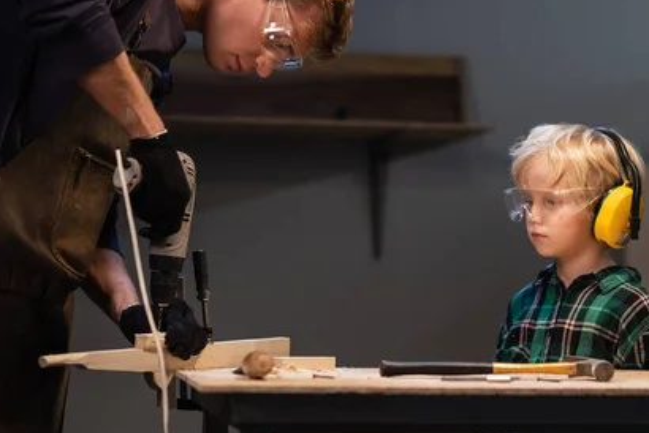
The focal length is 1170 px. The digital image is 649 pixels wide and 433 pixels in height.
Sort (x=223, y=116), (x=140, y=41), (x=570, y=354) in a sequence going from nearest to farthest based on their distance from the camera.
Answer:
(x=140, y=41)
(x=570, y=354)
(x=223, y=116)

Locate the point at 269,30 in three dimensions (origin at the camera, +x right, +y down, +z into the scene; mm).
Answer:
(-88, -300, 1885)

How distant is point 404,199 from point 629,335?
1598 mm

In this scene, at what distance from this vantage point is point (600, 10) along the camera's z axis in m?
3.93

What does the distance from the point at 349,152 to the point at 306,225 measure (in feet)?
0.88

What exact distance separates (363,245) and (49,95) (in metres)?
2.11

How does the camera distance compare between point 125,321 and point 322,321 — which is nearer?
point 125,321

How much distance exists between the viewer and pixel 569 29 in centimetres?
390

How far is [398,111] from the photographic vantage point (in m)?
3.65

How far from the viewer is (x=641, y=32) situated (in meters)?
3.95

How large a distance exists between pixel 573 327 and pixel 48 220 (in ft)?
3.48

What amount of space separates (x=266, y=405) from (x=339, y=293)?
2309 mm

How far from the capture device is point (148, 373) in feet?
6.00

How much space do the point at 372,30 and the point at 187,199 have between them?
2.14 metres

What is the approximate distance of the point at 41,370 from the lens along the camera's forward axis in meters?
1.77

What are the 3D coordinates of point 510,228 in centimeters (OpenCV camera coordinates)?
(61, 4, 382)

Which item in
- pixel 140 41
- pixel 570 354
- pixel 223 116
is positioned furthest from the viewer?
pixel 223 116

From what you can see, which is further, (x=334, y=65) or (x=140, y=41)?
(x=334, y=65)

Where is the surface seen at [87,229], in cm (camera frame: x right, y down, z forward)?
(-36, 2, 178)

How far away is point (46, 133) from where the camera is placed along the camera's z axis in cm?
173

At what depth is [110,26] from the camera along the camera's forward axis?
1632 mm

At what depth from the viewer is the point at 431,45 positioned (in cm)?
380

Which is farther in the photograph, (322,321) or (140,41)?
(322,321)
